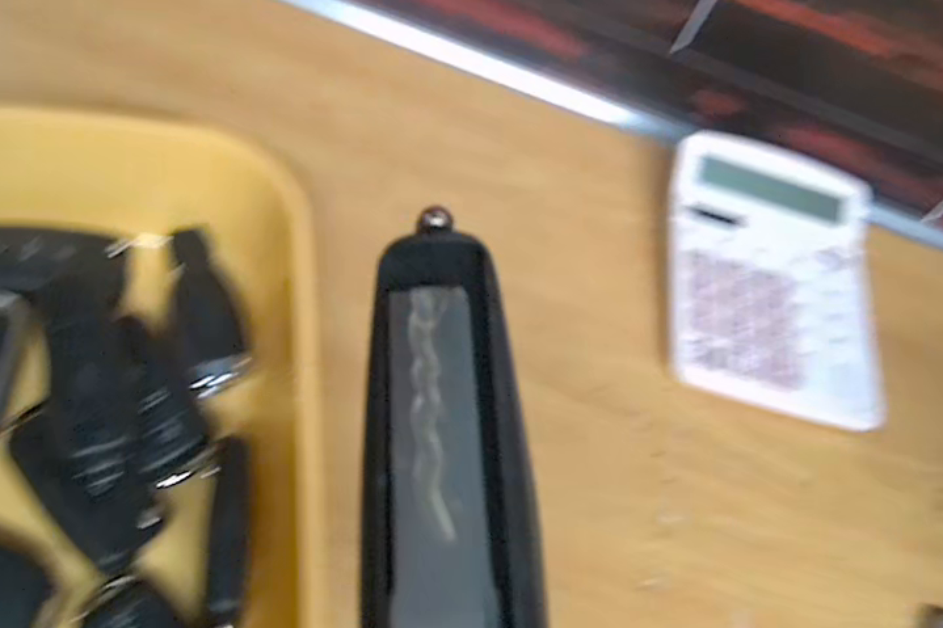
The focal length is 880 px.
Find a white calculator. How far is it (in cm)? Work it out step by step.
Location: (774, 315)
Endpoints: (776, 147), (776, 409)
Size in the image = 409 - 147 = 262 px
Actual size ≈ 15.0 cm
Depth = focal length × actual size / size in the image = 880 × 15.0 / 262 = 50.4 cm
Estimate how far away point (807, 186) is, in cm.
52.6
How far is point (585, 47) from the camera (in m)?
0.591
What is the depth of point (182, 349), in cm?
37.4
